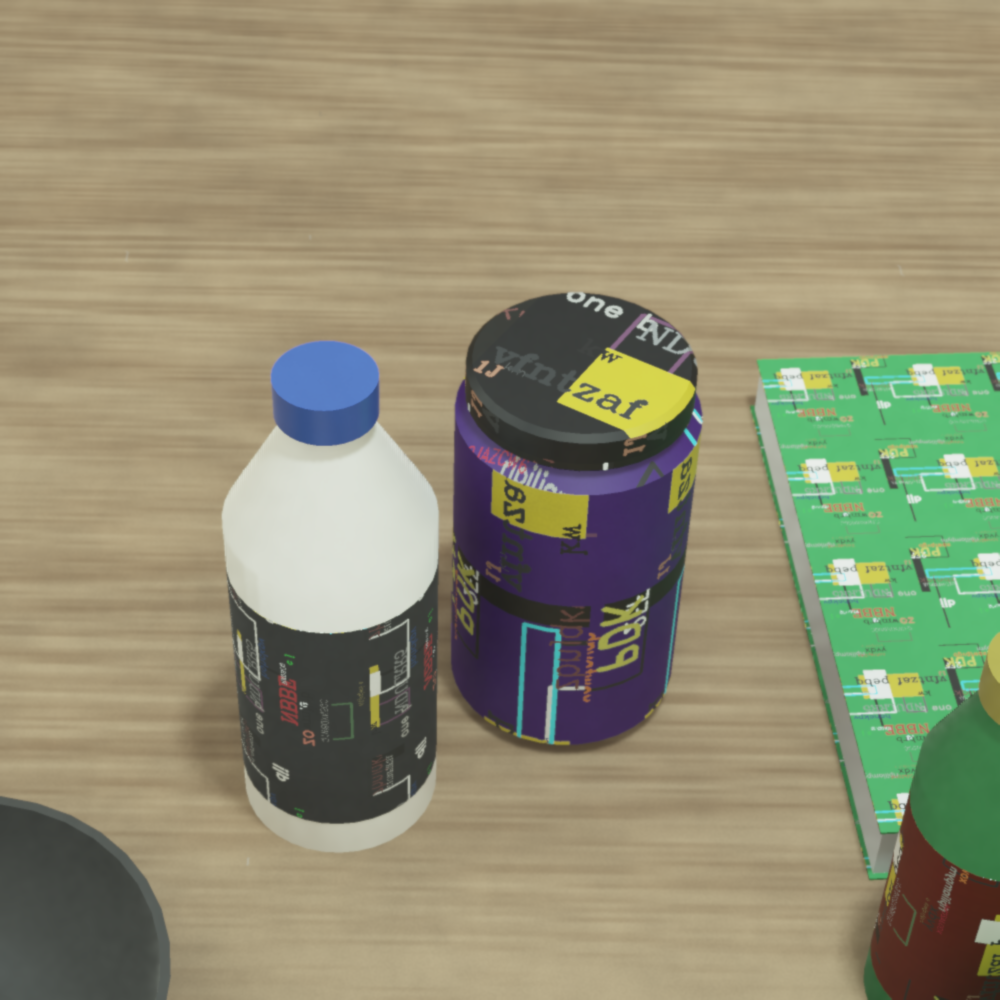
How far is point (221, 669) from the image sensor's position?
0.737m

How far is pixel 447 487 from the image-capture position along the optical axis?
2.648ft

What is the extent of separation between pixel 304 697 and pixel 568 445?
0.109 m

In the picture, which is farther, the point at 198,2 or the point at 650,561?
the point at 198,2

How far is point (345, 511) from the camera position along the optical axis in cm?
59.2

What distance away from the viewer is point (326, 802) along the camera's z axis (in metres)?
0.663

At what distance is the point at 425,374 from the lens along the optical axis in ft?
2.806

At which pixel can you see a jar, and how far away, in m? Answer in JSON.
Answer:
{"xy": [571, 515], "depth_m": 0.634}

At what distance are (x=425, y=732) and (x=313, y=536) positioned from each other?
10.2 centimetres

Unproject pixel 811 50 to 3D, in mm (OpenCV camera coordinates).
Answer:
(155, -223, 1043)

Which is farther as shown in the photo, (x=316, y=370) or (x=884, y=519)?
(x=884, y=519)

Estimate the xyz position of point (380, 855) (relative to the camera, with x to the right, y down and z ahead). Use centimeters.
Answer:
(-3.9, 11.5, 68.1)

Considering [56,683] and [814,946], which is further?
[56,683]

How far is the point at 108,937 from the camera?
0.630 m

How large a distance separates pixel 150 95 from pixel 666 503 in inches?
17.97

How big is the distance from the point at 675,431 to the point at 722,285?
0.927 ft

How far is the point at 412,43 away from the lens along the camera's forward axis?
1038 millimetres

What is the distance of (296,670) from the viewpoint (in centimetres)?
62.2
